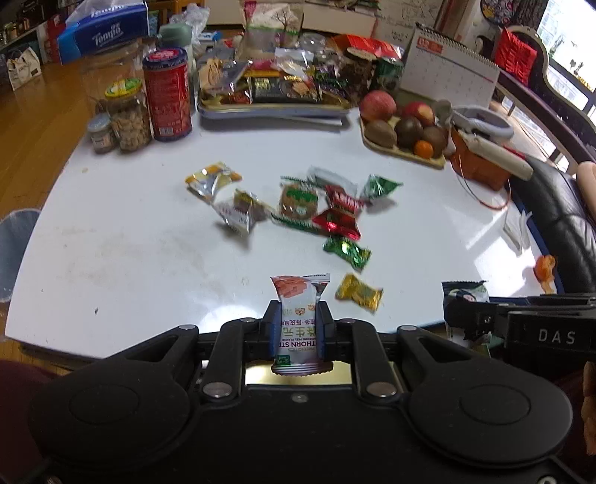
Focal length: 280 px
From the camera's viewpoint, the farther of the gold candy seen at [358, 292] and the full snack tray seen at [273, 108] is the full snack tray.
Looking at the red can seen at [167, 94] and the fruit plate seen at [430, 162], the one further back is the fruit plate.
Relative to the camera, the orange box seen at [480, 167] sits at a depth of 491 mm.
Comparing the white table seen at [130, 238] with the calendar seen at [451, 74], the object at greater depth is the calendar.
